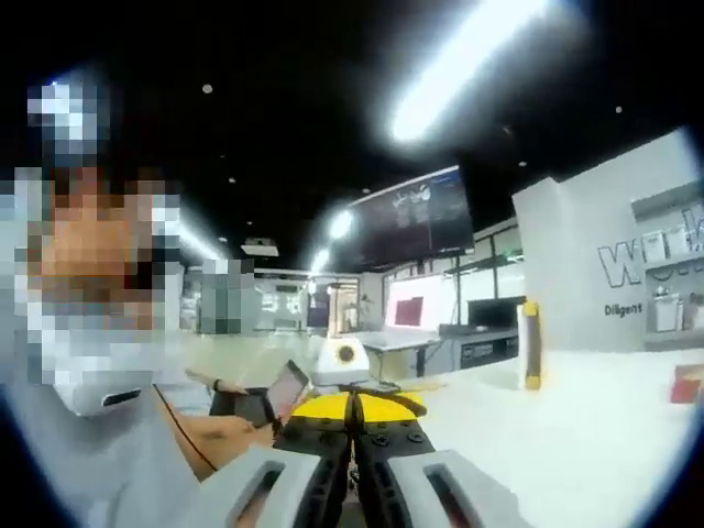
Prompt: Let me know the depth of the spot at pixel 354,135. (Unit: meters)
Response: 2.01

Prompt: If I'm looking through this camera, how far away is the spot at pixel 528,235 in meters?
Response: 2.32

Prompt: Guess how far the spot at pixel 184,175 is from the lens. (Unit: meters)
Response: 2.17

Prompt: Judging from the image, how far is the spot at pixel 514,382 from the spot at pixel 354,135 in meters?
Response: 2.38

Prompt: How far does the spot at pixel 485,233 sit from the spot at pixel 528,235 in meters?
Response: 1.58

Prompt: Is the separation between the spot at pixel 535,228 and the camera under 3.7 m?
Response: Yes.

